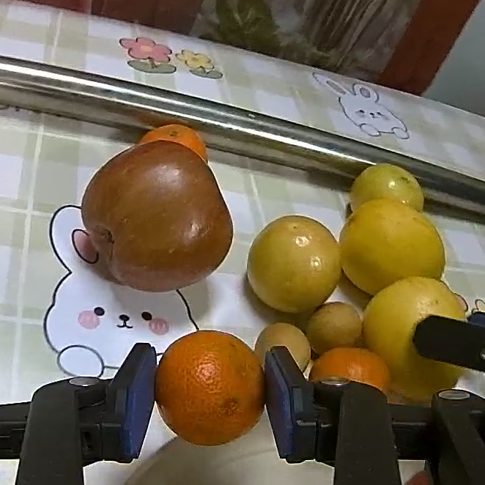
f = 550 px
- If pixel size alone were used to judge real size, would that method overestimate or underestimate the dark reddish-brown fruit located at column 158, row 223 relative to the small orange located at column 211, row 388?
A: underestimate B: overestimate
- A
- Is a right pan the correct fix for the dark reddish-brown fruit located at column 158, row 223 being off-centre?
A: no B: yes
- A
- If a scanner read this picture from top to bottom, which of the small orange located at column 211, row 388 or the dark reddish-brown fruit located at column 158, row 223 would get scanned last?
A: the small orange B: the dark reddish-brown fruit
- A
